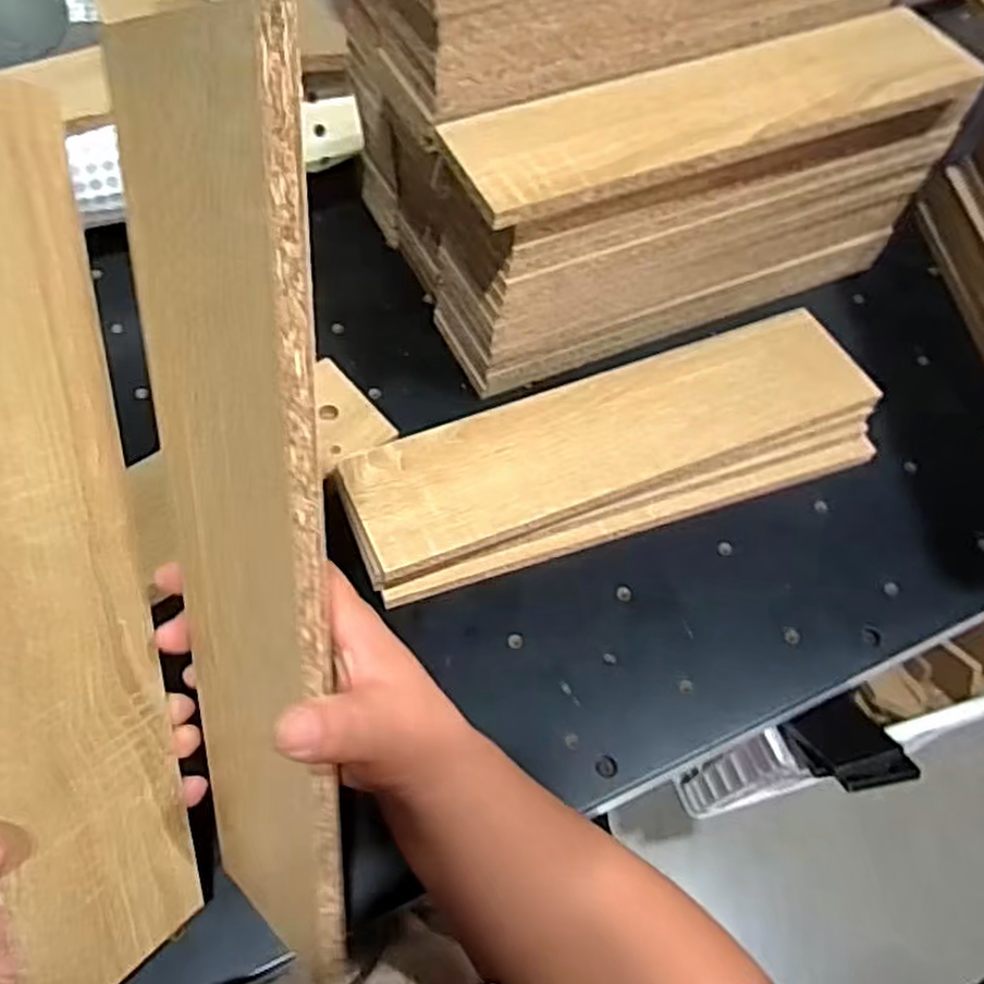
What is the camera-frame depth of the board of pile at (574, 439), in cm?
53.8
